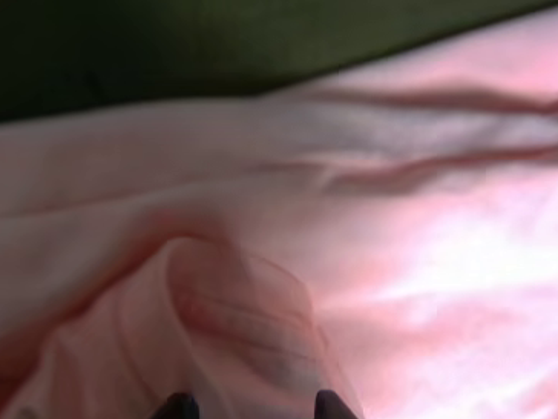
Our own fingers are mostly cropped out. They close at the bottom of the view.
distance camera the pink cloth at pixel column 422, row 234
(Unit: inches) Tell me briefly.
5 inches or so.
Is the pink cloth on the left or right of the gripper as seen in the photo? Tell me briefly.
Right, no doubt.
